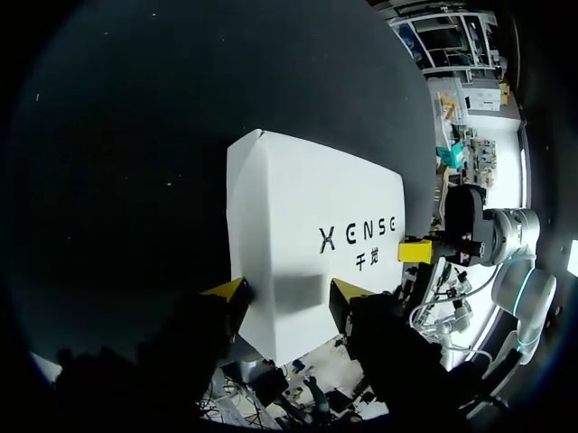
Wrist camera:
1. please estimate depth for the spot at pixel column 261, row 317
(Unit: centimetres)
9.7 cm
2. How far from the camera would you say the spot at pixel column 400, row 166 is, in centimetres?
29.3 cm
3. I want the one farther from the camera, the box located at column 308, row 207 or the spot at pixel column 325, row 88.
the spot at pixel column 325, row 88
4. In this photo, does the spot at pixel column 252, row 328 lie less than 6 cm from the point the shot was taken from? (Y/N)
N
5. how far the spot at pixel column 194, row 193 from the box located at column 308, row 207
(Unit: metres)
0.074 m
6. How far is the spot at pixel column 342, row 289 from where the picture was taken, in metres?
0.089 m
